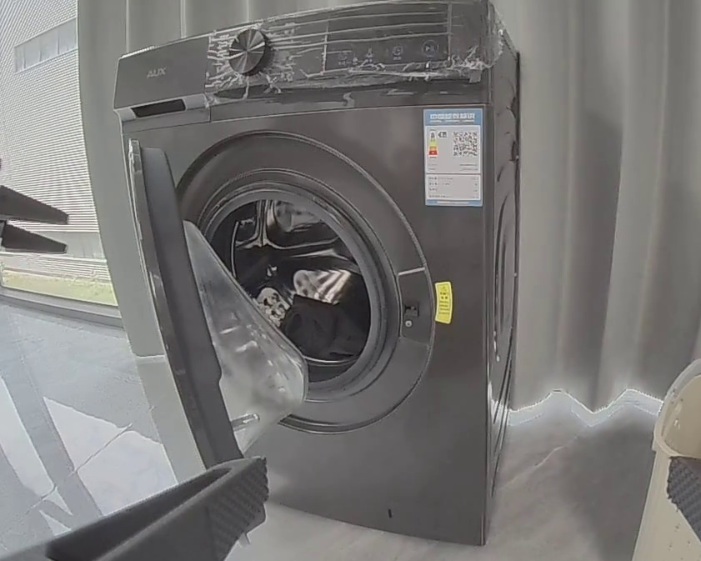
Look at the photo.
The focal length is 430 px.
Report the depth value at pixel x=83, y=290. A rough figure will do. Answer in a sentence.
Its depth is about 2042 mm.
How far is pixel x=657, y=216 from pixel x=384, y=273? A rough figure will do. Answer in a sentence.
They're about 663 mm apart.
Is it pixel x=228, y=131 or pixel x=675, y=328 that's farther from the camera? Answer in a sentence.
The more distant is pixel x=675, y=328.
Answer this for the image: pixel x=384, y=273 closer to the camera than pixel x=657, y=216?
Yes.
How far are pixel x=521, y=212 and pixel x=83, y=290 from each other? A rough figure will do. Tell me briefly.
About 2059 mm apart.
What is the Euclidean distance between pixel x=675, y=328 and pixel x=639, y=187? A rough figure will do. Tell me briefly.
Close to 354 mm.
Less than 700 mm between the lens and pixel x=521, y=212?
No.
